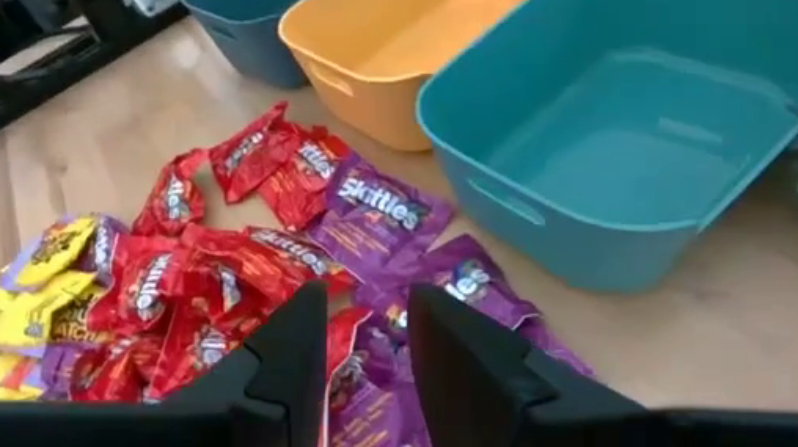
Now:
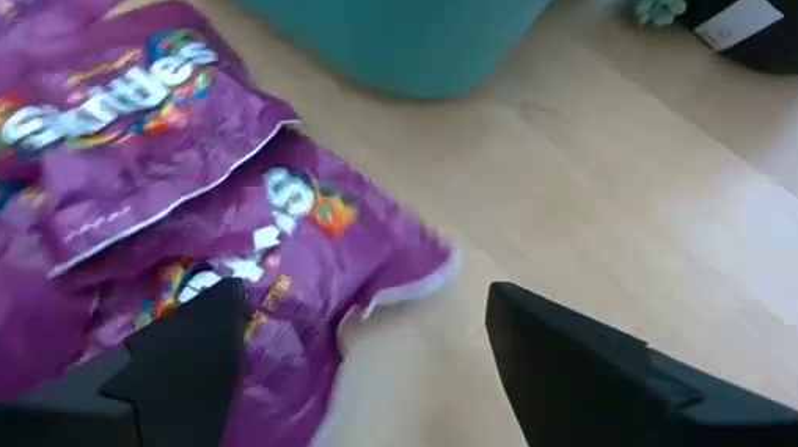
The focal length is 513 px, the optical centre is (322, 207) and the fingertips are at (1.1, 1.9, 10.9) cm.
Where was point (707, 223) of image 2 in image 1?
out of view
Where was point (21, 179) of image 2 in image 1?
[403, 341]
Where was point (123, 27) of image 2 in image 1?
[441, 257]
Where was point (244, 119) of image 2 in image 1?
[504, 314]
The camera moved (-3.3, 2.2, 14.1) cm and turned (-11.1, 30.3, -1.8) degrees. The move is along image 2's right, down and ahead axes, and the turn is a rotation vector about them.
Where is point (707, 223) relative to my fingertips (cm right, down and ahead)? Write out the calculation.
Same point in image 1: out of view, so can't triangulate
Depth by eye ≈ 15.0 cm
Right of the camera = (x − centre x) × depth / focal length = (707 − 322) × 15.0 / 513 = 11.3 cm
Down from the camera = (y − centre y) × depth / focal length = (223 − 207) × 15.0 / 513 = 0.5 cm
Offset = (right, down, depth) − fingertips = (11.3, 0.5, 15.0) − (1.1, 1.9, 10.9) = (10.2, -1.4, 4.1) cm
If I closed now, would that point be between the fingertips? no
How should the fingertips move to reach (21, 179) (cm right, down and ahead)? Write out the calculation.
Same point in image 1: (403, 341)
Lens distortion: small
With the camera's turn undone = (403, 341) rotated by (11.1, -30.3, 1.8) degrees = (120, 239)
Parallax in x = 120 − 21 = 99 px
Pixels from centre = 120 − 322 = -202 px
Depth = (focal length × move right − pixels from centre × move ahead) / parallax = (513 × (-3.3) − (-202) × 14.1) / 99 = (-1692.9 − (-2848.2)) / 99 = 1155.3 / 99 = 11.7 cm
Right of the camera = (x − centre x) × depth / focal length = (21 − 322) × 11.7 / 513 = -6.9 cm
Down from the camera = (y − centre y) × depth / focal length = (179 − 207) × 11.7 / 513 = -0.6 cm
Offset = (right, down, depth) − fingertips = (-6.9, -0.6, 11.7) − (1.1, 1.9, 10.9) = (-8.0, -2.5, 0.8) cm
If I closed now, would that point be between the fingertips? no
